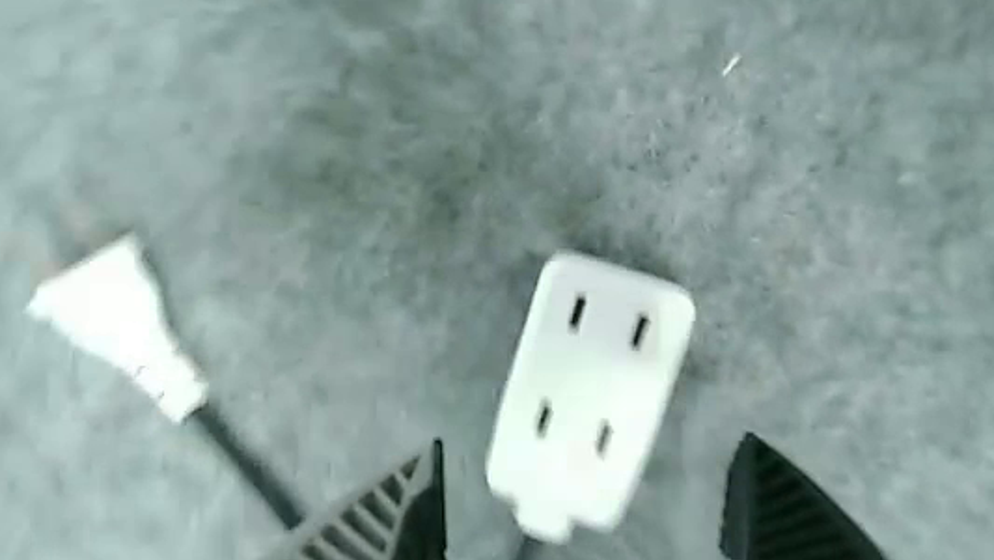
### Please estimate the real-world length of the white outlet socket at (593,383), taking its longest visible dimension.
A: 28 cm
B: 60 cm
C: 6 cm
D: 13 cm
C

### Of the two, the white outlet socket at (593,383) and the white two-prong plug at (118,323), which is closest to the camera?
A: the white outlet socket
B: the white two-prong plug
A

### How broad is the white outlet socket at (593,383)?
A: 10 cm
B: 19 cm
C: 6 cm
D: 3 cm
D

